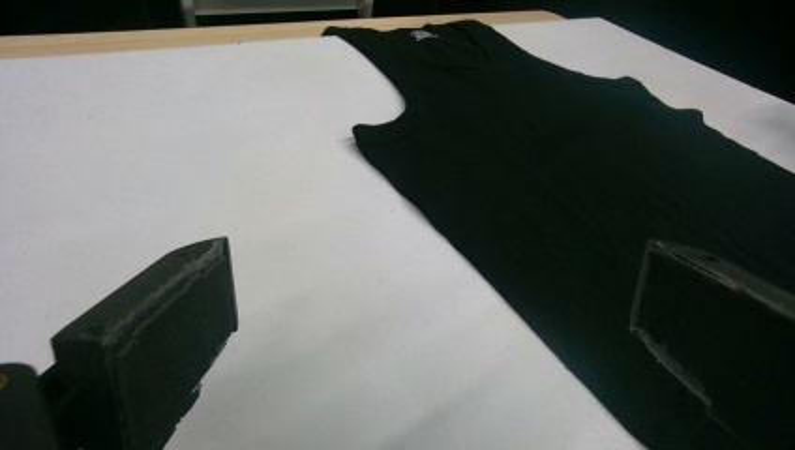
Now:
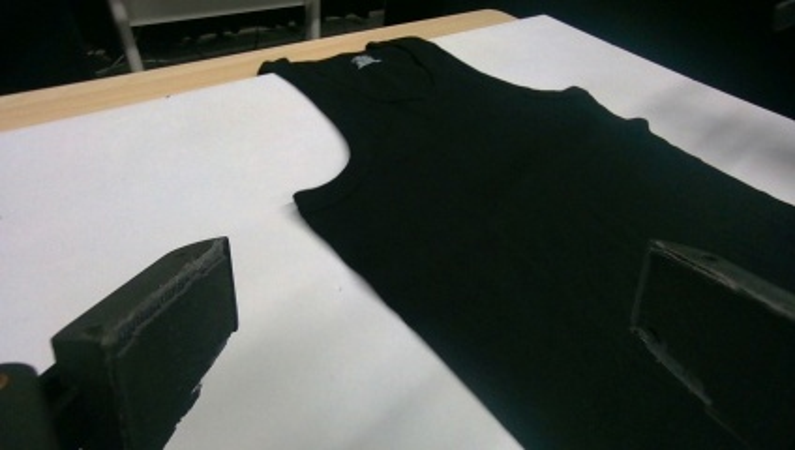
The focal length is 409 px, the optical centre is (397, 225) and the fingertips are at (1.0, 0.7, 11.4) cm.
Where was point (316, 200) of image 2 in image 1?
[373, 136]
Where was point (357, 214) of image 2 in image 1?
[411, 152]
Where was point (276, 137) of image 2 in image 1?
[337, 85]
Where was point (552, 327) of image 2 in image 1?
[597, 268]
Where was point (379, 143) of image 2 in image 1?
[433, 99]
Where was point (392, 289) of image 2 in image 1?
[441, 217]
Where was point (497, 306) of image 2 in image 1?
[543, 243]
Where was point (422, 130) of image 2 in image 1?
[476, 94]
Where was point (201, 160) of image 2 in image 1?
[267, 94]
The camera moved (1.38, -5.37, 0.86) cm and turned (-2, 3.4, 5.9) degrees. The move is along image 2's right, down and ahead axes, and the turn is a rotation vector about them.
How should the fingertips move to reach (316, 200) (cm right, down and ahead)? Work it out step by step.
In image 1: (373, 136)
Lens distortion: small
Without the rotation = (373, 136) rotated by (2, -3.4, -5.9) degrees = (338, 125)
Shift in y = 125 - 200 = -75 px
Pixels from centre = 125 - 225 = -100 px
Depth = (focal length * move down - pixels from centre * move ahead) / shift = (409 * (-5.37) - (-100) * 0.86) / (-75) = (-2196.33 - (-86)) / (-75) = -2110.33 / (-75) = 28.1 cm
Right of the camera = (x - centre x) * depth / focal length = (316 - 397) * 28.1 / 409 = -5.6 cm
Down from the camera = (y - centre y) * depth / focal length = (200 - 225) * 28.1 / 409 = -1.7 cm
Offset = (right, down, depth) - fingertips = (-5.6, -1.7, 28.1) - (1.0, 0.7, 11.4) = (-6.6, -2.4, 16.7) cm
Is that point where the fingertips would close? no
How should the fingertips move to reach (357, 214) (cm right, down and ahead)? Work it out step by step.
In image 1: (411, 152)
Lens distortion: small
Without the rotation = (411, 152) rotated by (2, -3.4, -5.9) degrees = (378, 137)
Shift in y = 137 - 214 = -77 px
Pixels from centre = 137 - 225 = -88 px
Depth = (focal length * move down - pixels from centre * move ahead) / shift = (409 * (-5.37) - (-88) * 0.86) / (-77) = (-2196.33 - (-75.68)) / (-77) = -2120.65 / (-77) = 27.5 cm
Right of the camera = (x - centre x) * depth / focal length = (357 - 397) * 27.5 / 409 = -2.7 cm
Down from the camera = (y - centre y) * depth / focal length = (214 - 225) * 27.5 / 409 = -0.7 cm
Offset = (right, down, depth) - fingertips = (-2.7, -0.7, 27.5) - (1.0, 0.7, 11.4) = (-3.7, -1.4, 16.1) cm
Is that point where the fingertips would close? no
